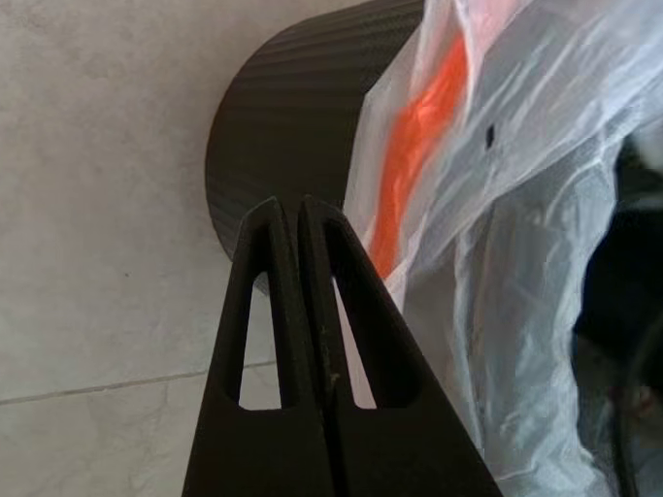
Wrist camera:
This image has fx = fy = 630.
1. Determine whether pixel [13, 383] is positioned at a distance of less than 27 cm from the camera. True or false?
False
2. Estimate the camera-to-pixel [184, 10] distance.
36 cm
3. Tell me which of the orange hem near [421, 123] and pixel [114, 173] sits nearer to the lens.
The orange hem near [421, 123]
